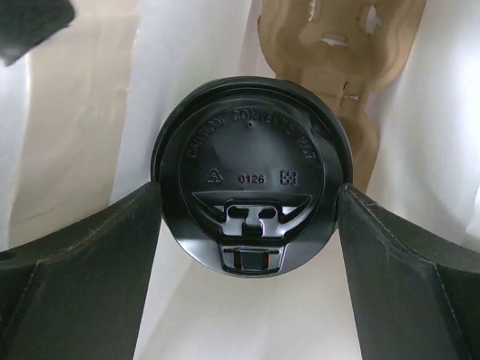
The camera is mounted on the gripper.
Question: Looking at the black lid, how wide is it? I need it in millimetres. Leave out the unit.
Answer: 82

